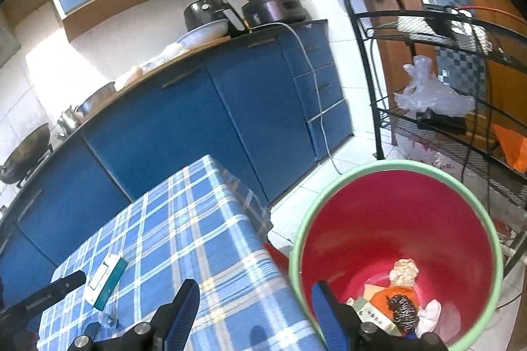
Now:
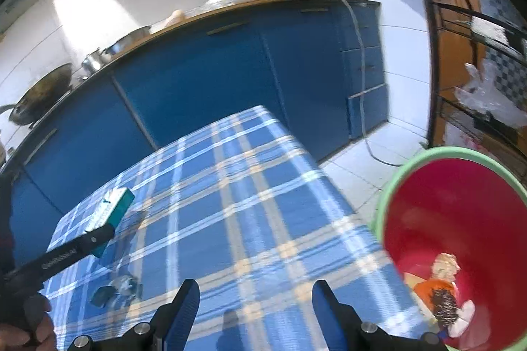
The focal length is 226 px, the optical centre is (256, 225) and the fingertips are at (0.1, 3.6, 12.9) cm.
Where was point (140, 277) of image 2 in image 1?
[117, 314]
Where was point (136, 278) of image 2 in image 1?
[114, 315]
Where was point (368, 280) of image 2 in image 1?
[263, 304]
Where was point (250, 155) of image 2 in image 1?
[192, 207]
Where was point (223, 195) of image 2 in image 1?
[171, 245]
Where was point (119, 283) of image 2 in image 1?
[102, 319]
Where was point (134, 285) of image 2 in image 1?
[113, 320]
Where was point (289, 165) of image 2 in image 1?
[219, 213]
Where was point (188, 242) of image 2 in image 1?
[147, 285]
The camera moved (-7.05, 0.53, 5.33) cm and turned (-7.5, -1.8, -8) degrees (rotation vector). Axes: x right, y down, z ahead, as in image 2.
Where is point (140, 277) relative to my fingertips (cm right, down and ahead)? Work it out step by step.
Same point in image 1: (117, 314)
Lens distortion: too large to triangulate
Depth: about 20.3 cm
Right of the camera: about -11.8 cm
Down from the camera: about 5.2 cm
Offset = (right, down, depth) - fingertips = (-11.8, 5.2, 20.3) - (0.1, 3.6, 12.9) = (-11.9, 1.6, 7.4) cm
Between the fingers? no
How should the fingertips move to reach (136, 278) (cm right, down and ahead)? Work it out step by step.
Same point in image 1: (114, 315)
Lens distortion: too large to triangulate
Depth: about 20.4 cm
Right of the camera: about -12.4 cm
Down from the camera: about 5.4 cm
Offset = (right, down, depth) - fingertips = (-12.4, 5.4, 20.4) - (0.1, 3.6, 12.9) = (-12.5, 1.8, 7.5) cm
Between the fingers? no
